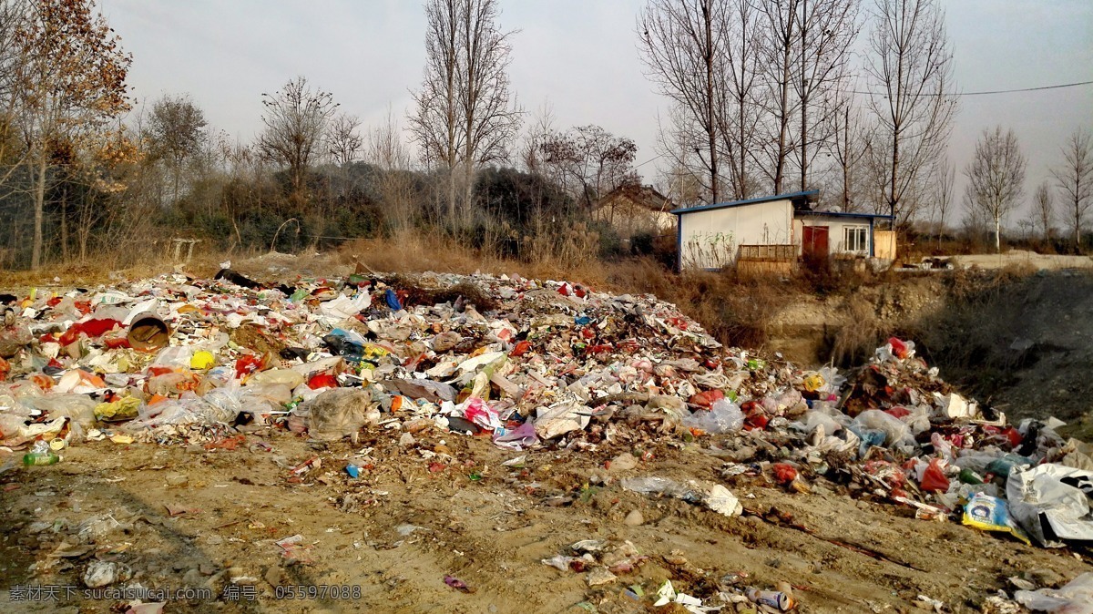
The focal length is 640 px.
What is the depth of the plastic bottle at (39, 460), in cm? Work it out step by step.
Opposite edges: (22, 459), (60, 459)
Real span ≈ 23.4 cm
Span in pixels = 60 - 22 = 38 px
Depth = focal length × real span / span in pixels = 640 × 23.4 / 38 = 394.1 cm
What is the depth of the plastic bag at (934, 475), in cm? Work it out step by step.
Opposite edges: (934, 459), (934, 491)
Real span ≈ 23.1 cm
Span in pixels = 491 - 459 = 32 px
Depth = focal length × real span / span in pixels = 640 × 23.1 / 32 = 462.0 cm
